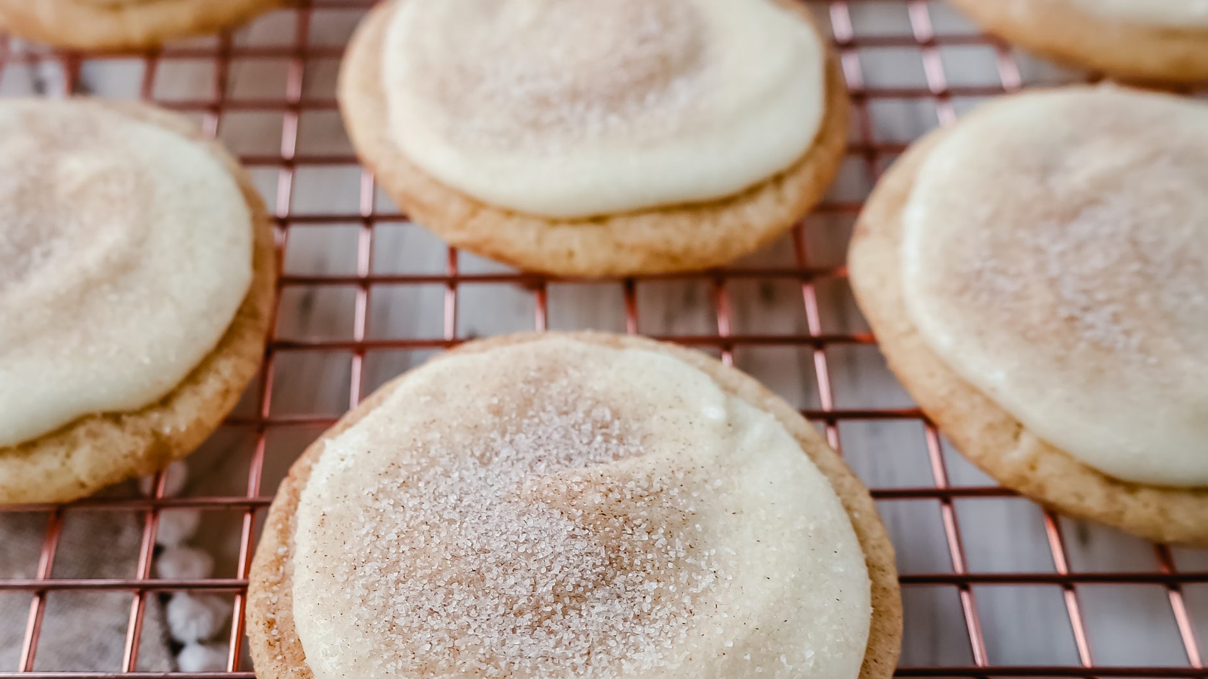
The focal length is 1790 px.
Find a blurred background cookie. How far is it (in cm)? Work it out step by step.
Position in the image: (597, 99)
Endpoints: (339, 84), (845, 119)
Span in pixels = sqrt((845 - 339)^2 + (119 - 84)^2) = 507 px
Real span: about 7.2 cm
Distance = focal length * real span / span in pixels = 1790 * 7.2 / 507 = 25.4 cm
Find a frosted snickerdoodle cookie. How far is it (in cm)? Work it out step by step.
Position in the image: (576, 611)
Endpoints: (248, 601), (898, 621)
Span in pixels = sqrt((898 - 248)^2 + (621 - 601)^2) = 650 px
Real span: about 7.5 cm
Distance = focal length * real span / span in pixels = 1790 * 7.5 / 650 = 20.7 cm
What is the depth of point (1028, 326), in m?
0.232
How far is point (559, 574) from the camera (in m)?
0.206
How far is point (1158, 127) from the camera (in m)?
0.253
